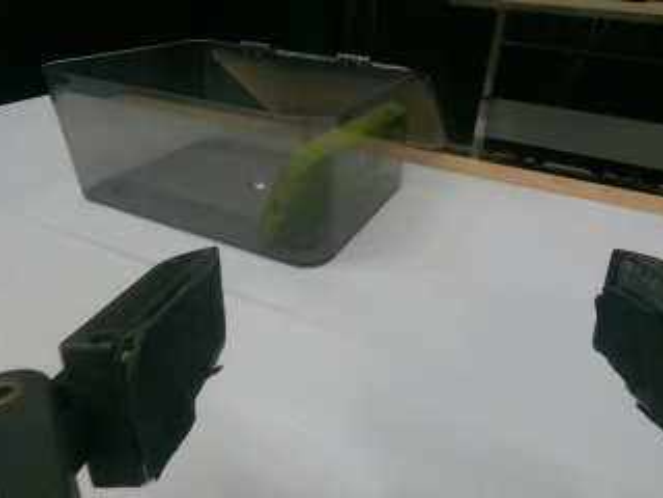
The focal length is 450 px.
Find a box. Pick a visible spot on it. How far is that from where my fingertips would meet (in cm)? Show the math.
Where the fingertips would meet: pixel (399, 274), depth ≈ 11.2 cm
Box: pixel (231, 140), depth ≈ 26.4 cm
Ahead = object depth - fingertip depth = 26.4 - 11.2 = 15.2 cm
Right of the fingertips ≈ -8.7 cm
Down from the fingertips ≈ -7.0 cm
Total distance = √(ahead² + right² + down²) = √(15.2² + (-8.7)² + (-7.0)²) = 18.9 cm
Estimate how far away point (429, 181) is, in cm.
41.7
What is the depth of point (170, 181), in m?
0.302
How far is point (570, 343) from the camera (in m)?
0.245
